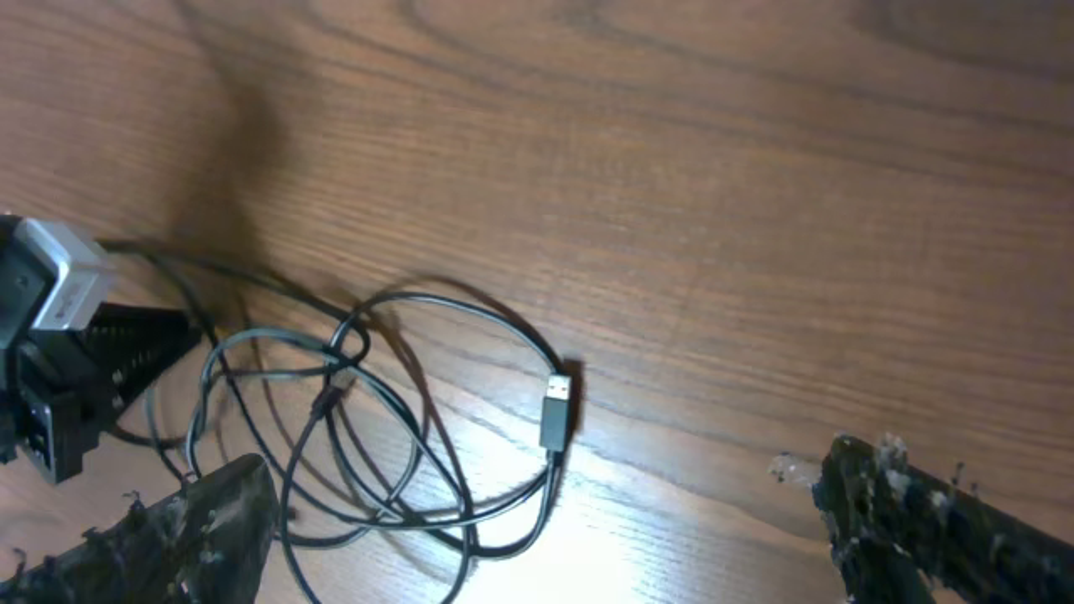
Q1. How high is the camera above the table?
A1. 28.3 cm

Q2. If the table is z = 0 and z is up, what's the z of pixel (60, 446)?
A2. 10.4 cm

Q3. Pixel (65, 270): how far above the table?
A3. 11.4 cm

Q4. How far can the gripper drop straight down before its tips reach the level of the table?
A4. 19.6 cm

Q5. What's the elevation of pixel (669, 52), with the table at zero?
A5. 0.0 cm

